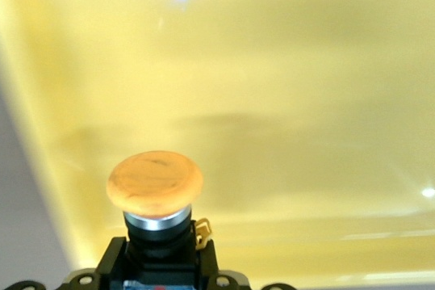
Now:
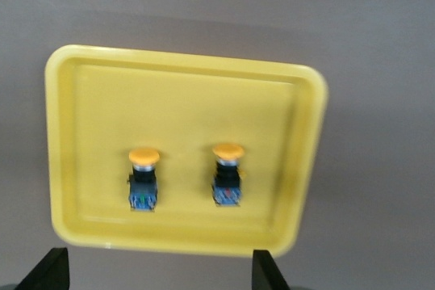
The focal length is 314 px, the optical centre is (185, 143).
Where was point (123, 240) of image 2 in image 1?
hidden
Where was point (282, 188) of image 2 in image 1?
out of view
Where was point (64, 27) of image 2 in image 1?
out of view
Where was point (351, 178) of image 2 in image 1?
out of view
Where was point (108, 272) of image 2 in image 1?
out of view
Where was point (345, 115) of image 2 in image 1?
out of view
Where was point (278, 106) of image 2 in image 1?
out of view
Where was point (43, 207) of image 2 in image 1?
[53, 240]
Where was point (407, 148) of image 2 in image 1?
out of view
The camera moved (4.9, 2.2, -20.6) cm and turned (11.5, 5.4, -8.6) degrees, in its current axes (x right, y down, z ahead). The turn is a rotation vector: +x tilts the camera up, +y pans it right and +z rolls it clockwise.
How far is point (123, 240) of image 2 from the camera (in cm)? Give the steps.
In image 1: hidden, so can't triangulate
Estimated depth ≈ 42.8 cm
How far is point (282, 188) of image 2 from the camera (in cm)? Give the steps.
In image 1: out of view, so can't triangulate
Estimated depth ≈ 43.0 cm
